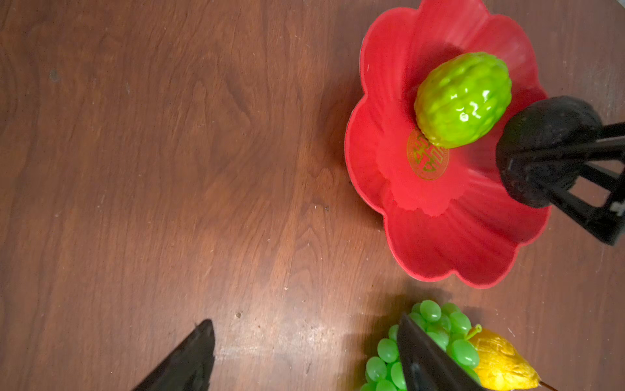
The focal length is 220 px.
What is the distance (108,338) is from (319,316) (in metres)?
0.16

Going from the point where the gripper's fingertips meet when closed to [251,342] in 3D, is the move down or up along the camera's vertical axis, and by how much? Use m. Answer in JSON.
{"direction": "down", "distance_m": 0.063}

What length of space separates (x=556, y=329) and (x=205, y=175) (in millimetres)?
501

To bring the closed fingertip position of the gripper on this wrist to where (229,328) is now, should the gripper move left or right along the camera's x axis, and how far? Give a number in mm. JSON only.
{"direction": "left", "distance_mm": 64}

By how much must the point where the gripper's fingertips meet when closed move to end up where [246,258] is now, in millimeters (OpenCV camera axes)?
(-51, -5, 91)

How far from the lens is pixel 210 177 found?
177mm

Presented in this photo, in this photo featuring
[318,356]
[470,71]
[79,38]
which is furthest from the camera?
[318,356]

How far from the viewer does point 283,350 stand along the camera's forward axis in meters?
0.20

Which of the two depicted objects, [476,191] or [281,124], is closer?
[281,124]

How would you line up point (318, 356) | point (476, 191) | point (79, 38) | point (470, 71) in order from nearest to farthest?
point (79, 38)
point (470, 71)
point (318, 356)
point (476, 191)

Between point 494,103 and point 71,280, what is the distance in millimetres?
347

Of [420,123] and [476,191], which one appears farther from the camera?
[476,191]

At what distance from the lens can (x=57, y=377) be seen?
0.488 ft

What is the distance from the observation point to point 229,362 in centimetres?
18.1

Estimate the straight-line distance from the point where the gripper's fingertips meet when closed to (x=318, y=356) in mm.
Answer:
141

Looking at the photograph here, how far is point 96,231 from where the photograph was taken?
15.5 centimetres

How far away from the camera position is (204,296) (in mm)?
176

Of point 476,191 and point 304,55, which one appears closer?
point 304,55

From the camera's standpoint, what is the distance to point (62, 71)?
15.0cm

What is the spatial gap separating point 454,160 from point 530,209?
0.09m

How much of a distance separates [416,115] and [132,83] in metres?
0.24

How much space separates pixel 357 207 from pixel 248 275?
0.12 m

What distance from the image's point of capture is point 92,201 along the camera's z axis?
0.15 metres

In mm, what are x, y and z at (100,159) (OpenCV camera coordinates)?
(-147, -27, 156)

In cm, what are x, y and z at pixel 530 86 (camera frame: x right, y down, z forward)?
(23.3, -11.1, 22.9)

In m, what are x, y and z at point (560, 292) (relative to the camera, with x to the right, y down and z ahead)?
(0.367, 0.124, 0.317)

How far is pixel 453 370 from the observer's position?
0.06 meters
